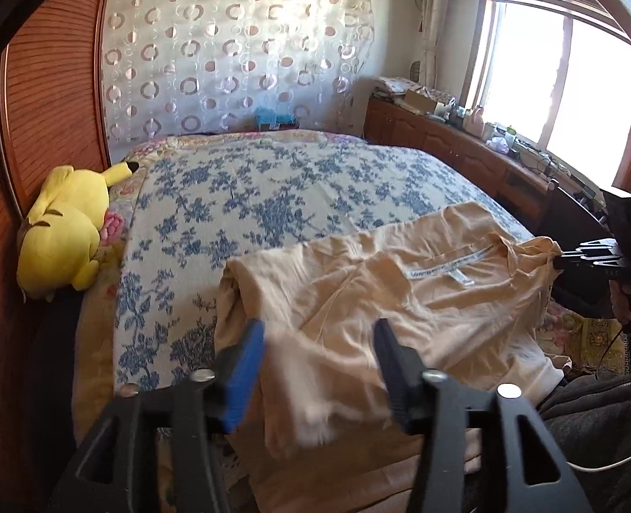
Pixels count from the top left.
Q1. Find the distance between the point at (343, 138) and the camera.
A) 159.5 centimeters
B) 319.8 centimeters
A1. A

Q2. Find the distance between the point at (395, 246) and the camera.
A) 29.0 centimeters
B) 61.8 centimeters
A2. A

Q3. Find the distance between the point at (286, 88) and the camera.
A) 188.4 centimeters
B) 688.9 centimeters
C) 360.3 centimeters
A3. A

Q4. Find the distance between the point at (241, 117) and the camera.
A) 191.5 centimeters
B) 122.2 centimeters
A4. A

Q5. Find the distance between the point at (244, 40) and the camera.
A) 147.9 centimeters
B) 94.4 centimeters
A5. A

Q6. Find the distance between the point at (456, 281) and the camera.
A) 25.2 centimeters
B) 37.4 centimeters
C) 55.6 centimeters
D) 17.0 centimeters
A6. A

